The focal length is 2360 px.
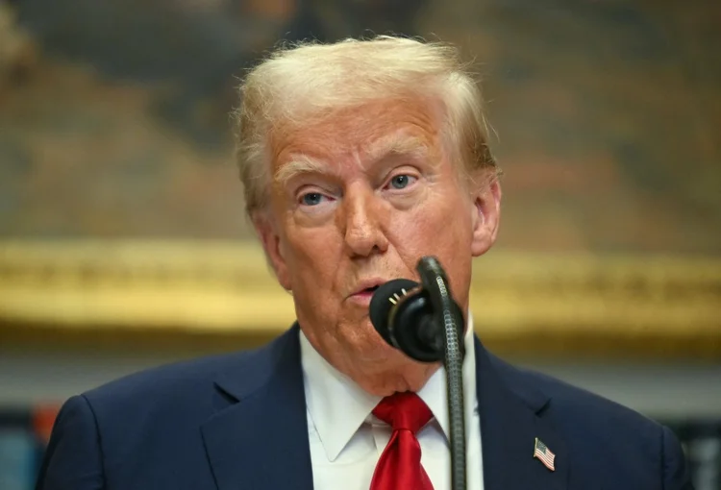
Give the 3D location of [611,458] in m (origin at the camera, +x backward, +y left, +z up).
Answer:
(-6.21, -0.66, -0.56)

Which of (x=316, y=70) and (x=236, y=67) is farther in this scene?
(x=236, y=67)

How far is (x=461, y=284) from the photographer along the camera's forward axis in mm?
5988

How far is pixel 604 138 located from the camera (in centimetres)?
1037

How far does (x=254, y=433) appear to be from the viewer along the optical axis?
580cm

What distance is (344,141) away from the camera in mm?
5773

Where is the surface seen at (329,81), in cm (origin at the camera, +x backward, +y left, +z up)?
(-587, 8, 41)

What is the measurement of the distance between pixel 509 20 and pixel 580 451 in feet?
14.3

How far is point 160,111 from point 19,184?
2.25ft

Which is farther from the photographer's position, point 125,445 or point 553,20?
point 553,20

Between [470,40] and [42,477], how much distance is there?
187 inches

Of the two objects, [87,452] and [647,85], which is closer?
[87,452]

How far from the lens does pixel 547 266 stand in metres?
10.00

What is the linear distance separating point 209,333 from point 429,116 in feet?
12.0

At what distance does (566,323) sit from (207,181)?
1.62 metres

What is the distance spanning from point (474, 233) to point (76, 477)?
1.34 meters

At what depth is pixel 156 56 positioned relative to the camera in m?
9.92

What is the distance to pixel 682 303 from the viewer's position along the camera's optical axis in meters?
10.0

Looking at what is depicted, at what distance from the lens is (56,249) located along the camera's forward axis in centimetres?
954

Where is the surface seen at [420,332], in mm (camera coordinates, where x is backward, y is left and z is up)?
(-4363, -111, -162)

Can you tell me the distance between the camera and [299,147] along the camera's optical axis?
5.89 metres
